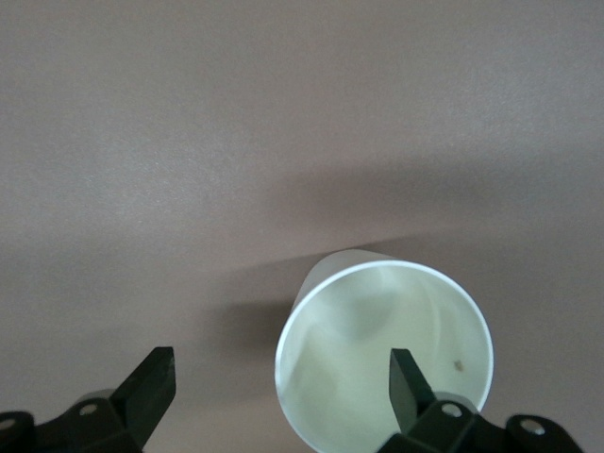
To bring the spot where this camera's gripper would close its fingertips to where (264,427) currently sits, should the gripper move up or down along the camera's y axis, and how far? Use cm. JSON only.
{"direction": "down", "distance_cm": 5.7}

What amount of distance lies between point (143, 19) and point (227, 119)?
67 millimetres

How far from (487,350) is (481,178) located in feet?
0.346

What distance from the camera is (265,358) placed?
0.215 m

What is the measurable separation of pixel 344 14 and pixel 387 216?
11.0 centimetres

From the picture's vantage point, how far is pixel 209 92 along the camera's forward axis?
195 mm

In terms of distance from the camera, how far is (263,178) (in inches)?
7.92

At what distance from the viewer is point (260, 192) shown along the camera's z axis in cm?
20.2

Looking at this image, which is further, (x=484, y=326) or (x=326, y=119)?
(x=326, y=119)

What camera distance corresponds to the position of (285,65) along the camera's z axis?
0.194 meters

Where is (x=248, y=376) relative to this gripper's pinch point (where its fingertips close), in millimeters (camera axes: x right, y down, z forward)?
(-23, 24, 51)

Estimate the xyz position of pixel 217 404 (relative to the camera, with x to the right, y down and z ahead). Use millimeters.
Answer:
(-52, 104, 218)

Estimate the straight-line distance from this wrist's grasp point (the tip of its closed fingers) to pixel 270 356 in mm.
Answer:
53

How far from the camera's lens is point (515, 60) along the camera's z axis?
195mm

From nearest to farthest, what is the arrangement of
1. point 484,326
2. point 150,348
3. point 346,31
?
point 484,326 → point 346,31 → point 150,348

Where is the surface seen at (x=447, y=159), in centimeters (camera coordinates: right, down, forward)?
(7.9, -4.0, 20.1)

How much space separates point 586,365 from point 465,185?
13.3 cm

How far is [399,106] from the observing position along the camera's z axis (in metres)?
0.197

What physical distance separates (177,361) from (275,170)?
0.411ft

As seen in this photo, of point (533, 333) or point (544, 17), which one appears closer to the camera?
point (544, 17)

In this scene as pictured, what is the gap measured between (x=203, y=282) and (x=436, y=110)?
16.1cm

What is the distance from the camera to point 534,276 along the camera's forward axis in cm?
21.0

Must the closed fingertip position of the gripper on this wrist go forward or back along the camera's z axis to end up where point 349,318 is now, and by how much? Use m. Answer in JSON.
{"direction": "forward", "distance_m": 0.046}

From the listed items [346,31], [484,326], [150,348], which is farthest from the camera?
[150,348]

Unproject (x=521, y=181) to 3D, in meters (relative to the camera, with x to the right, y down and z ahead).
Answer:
(0.121, -0.027, 0.204)

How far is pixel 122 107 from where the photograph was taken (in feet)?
0.640
